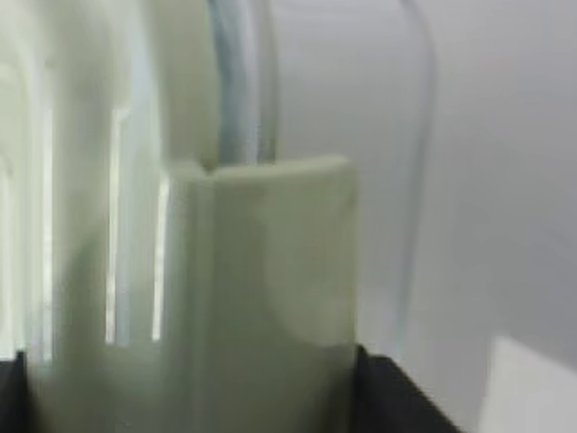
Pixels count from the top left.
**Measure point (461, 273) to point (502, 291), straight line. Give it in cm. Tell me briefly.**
Straight-line distance, point (461, 273) to point (502, 291): 0.8 cm.

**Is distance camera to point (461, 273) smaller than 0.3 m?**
yes

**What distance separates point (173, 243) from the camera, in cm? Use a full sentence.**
Looking through the camera, point (173, 243) is about 8.4 cm away.

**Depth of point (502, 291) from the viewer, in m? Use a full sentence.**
Seen from the camera, point (502, 291) lies at a depth of 0.137 m.

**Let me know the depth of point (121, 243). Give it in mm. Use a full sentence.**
The depth of point (121, 243) is 89 mm.

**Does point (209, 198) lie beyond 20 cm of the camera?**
no

